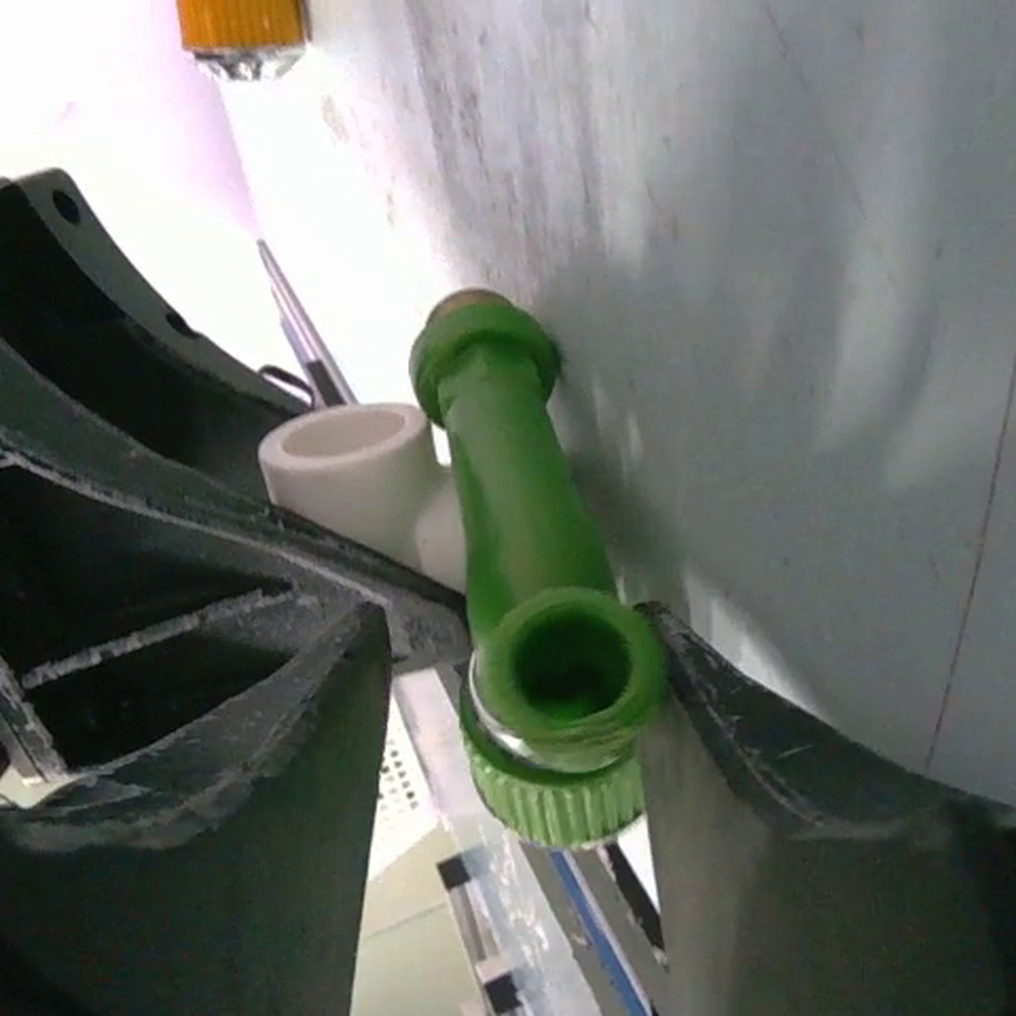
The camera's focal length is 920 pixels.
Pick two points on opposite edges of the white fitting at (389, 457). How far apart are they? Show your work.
Physical span ~ 2.8 cm
Endpoints: (351, 537), (414, 408)
Span in the image = sqrt((414 - 351)**2 + (537 - 408)**2) = 144 px
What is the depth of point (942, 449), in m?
0.085
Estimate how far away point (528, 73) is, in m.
0.146
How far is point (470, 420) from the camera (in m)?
0.155
